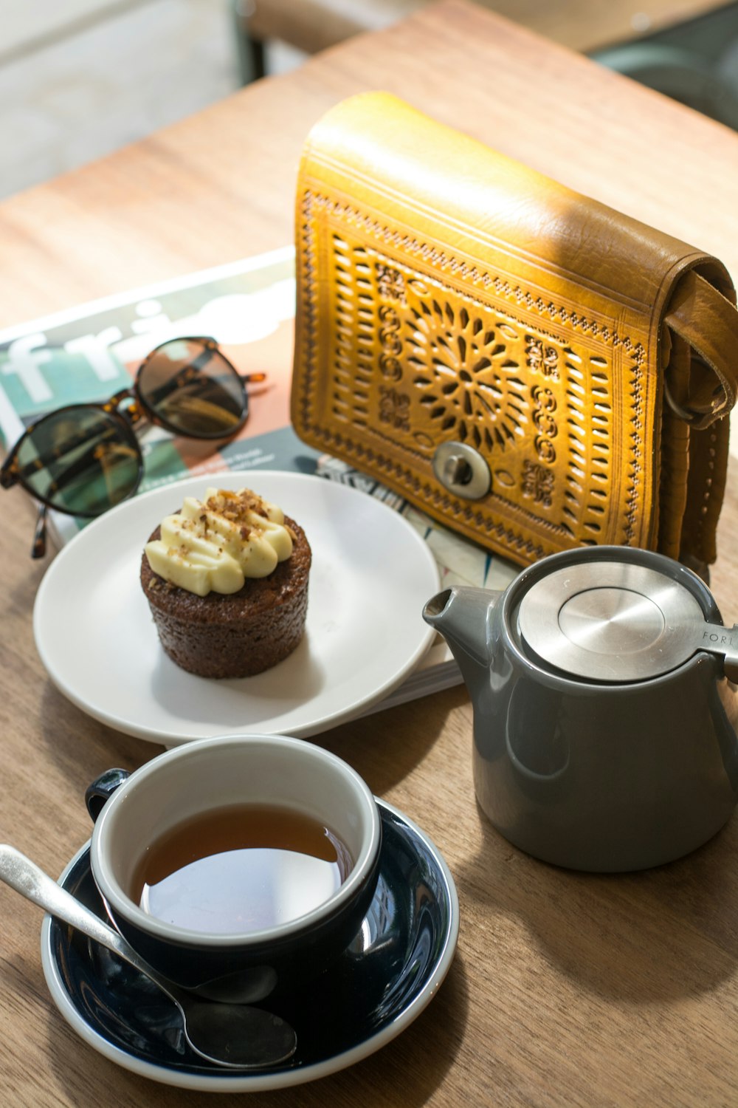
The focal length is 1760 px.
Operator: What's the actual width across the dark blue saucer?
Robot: 0.133 meters
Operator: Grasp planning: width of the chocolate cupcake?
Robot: 0.073 meters
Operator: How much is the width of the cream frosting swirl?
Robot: 0.056 meters
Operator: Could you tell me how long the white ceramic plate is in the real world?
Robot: 0.167 meters
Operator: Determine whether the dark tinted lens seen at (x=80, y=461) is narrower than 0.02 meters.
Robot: no
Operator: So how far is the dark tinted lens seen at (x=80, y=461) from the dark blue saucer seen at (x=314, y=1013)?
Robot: 0.321 meters
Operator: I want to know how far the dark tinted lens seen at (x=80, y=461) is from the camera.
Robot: 0.811 meters
